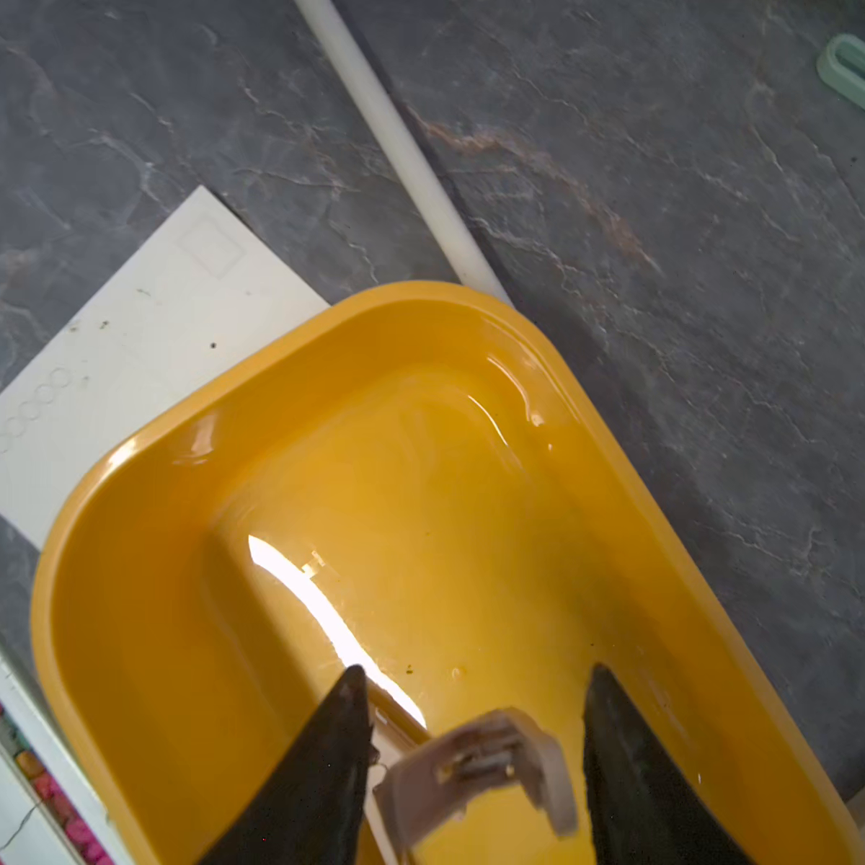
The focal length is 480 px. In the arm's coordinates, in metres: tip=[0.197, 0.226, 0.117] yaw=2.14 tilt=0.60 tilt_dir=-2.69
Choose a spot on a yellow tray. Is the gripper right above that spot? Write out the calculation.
Yellow tray: at (91, 523)
Spot straight below the gripper: (453, 591)
Offset right in the image ≈ -0.104 m
Offset up in the image ≈ 0.029 m
Image right, in the arm's axes = (cos(yaw), sin(yaw)) = (cos(2.14), sin(2.14)) = (-0.539, 0.842)
Image up, in the arm's axes = (-sin(yaw), cos(yaw)) = (-0.842, -0.539)
Move = offset right * image right + offset up * image up = -0.104 * (-0.539, 0.842) + 0.029 * (-0.842, -0.539) = (0.032, -0.103) m
New position = tip + move = (0.197, 0.226) + (0.032, -0.103) = (0.229, 0.123) m
Distance to move = sqrt(0.032^2 + (-0.103)^2) = 0.108 m
Lined up (within 0.02 m)? 0.108 >= 0.02, so no
